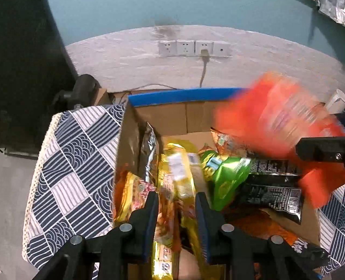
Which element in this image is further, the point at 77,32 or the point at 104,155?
the point at 77,32

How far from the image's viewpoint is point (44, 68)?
1.814 feet

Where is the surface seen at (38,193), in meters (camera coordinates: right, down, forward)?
(-0.299, 0.109, 0.264)

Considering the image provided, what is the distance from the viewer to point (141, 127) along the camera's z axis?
0.314 metres

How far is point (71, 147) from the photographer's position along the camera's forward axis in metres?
0.336

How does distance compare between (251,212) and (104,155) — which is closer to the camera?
(251,212)

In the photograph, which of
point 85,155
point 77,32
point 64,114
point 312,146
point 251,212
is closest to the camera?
point 312,146

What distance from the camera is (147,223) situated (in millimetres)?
81

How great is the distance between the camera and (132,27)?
619mm

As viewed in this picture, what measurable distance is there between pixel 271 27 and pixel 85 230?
3.216 ft

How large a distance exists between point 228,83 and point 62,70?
2.992 ft

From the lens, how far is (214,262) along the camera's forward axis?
6.1 centimetres

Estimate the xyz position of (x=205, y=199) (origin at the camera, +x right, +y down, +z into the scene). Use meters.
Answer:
(0.022, 0.040, 0.104)

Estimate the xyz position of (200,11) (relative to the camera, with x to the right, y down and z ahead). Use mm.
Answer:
(115, -554, 548)

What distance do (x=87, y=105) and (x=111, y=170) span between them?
594 millimetres

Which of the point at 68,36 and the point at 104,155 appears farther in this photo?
the point at 68,36

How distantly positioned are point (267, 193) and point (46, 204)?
0.398 m

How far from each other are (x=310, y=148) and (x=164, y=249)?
0.685ft

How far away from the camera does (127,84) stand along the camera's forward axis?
0.906 meters

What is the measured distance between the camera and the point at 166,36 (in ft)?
2.169

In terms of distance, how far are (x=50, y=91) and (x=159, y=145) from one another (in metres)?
0.690

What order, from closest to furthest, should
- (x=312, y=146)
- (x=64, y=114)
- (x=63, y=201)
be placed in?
(x=312, y=146), (x=63, y=201), (x=64, y=114)

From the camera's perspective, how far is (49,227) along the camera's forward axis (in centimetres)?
23.1
